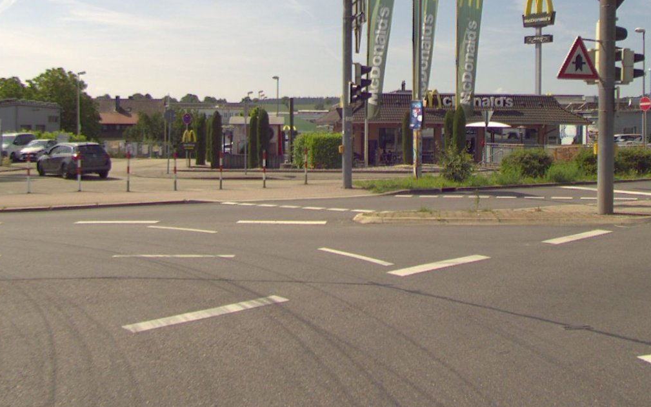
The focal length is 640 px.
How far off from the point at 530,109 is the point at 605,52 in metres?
31.1

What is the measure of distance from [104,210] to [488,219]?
8.34 meters

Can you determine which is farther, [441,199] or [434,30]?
[434,30]

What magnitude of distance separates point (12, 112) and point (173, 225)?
6359cm

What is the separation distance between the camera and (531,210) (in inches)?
470

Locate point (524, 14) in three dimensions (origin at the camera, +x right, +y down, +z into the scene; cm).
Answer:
(1800, -1637, 5613)

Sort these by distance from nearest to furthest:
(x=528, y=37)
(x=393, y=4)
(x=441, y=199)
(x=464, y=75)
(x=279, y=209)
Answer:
(x=279, y=209)
(x=441, y=199)
(x=393, y=4)
(x=464, y=75)
(x=528, y=37)

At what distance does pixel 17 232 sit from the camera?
11.0 meters

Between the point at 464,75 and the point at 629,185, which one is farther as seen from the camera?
the point at 464,75

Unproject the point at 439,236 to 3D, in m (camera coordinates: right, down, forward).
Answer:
(1.71, 0.46, 9.66)

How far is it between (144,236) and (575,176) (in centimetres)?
1425

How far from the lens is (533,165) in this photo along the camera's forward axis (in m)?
20.1

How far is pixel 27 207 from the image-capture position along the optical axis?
49.5 ft

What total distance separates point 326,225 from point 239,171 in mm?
19437

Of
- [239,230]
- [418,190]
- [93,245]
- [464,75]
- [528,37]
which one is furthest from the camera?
[528,37]

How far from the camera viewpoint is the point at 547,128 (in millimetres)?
42198

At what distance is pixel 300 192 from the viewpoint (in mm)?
17554

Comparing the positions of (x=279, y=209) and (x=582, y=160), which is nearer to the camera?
(x=279, y=209)

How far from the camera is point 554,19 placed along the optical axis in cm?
5453

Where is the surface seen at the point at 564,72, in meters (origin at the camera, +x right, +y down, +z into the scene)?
(4.20, -2.20, 10.99)

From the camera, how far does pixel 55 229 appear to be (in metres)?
11.2

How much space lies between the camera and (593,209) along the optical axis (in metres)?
11.9

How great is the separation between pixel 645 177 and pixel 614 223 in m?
11.3
